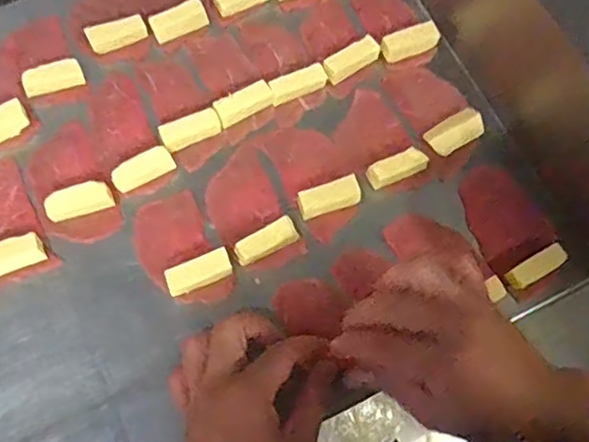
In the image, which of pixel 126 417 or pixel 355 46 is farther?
pixel 355 46

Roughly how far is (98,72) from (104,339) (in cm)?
22.7

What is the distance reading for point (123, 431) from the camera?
425 mm

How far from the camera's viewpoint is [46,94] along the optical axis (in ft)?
1.683

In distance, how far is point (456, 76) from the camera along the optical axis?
1.790ft

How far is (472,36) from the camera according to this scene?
1.724ft

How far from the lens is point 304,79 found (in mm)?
523

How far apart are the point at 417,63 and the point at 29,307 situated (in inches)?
14.68

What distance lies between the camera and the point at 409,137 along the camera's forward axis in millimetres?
515

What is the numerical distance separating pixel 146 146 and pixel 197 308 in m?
0.147

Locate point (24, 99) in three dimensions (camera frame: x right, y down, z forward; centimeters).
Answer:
(-22.0, -9.9, 50.9)

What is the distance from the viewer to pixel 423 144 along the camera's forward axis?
0.507m

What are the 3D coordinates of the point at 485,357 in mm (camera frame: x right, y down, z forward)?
(112, 80, 363)

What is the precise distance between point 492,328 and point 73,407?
0.932 feet

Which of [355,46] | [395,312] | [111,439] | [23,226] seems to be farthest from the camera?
[355,46]

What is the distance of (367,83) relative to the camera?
20.96 inches

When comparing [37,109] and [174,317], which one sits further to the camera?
[37,109]

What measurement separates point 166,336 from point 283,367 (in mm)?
102

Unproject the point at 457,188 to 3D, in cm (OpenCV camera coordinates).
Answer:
(12.9, -2.6, 49.4)

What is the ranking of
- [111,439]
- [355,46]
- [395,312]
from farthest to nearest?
[355,46]
[111,439]
[395,312]

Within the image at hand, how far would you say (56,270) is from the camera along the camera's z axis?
1.525 ft

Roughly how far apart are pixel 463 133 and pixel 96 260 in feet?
0.990

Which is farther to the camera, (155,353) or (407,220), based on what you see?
(407,220)
